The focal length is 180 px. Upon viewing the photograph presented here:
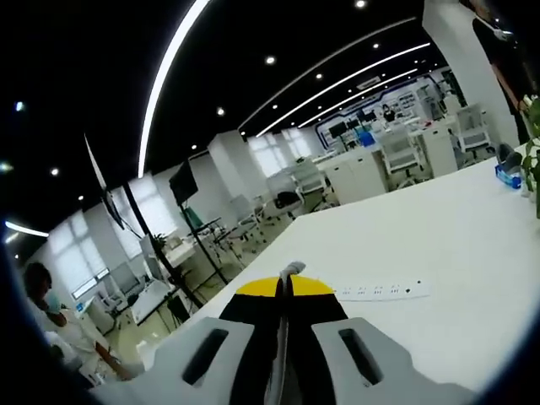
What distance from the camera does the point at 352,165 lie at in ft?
7.954

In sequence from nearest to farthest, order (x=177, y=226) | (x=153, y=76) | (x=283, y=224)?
1. (x=153, y=76)
2. (x=283, y=224)
3. (x=177, y=226)

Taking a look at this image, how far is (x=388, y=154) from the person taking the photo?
2103 millimetres

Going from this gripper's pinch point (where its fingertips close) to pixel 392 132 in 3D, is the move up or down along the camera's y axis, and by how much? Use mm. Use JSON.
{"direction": "up", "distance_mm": 935}

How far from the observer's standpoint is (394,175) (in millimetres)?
2512

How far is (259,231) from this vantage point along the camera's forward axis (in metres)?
3.949

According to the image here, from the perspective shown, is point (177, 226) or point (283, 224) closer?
point (283, 224)

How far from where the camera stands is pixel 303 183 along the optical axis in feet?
9.589

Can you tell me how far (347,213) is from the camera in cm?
83.9

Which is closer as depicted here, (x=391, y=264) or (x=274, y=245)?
(x=391, y=264)

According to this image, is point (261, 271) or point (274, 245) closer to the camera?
point (261, 271)

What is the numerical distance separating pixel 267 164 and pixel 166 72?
424.7 cm

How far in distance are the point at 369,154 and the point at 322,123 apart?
151.27 inches

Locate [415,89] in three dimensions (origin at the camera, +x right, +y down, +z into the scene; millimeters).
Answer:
(4606, -3623, 3905)

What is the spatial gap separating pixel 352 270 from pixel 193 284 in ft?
10.389

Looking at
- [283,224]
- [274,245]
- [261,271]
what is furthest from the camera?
[283,224]

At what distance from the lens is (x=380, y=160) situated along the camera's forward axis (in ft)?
7.905

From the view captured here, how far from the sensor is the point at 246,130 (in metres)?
5.399

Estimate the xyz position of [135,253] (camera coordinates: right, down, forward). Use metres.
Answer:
(-3.515, 1.389, 3.144)

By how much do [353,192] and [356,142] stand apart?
3.505m

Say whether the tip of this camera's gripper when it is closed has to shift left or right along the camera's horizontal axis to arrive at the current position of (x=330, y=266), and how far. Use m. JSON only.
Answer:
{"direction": "right", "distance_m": 0.150}

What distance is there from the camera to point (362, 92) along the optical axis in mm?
4799

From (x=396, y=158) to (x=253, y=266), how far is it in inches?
88.64

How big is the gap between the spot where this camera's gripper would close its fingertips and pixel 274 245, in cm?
80.4

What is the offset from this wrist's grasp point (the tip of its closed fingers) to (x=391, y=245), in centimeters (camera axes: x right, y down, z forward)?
(32.6, 9.0, 32.1)

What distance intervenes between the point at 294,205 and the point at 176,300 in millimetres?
2081

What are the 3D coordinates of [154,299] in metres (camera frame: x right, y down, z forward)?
(-0.537, 0.445, 0.532)
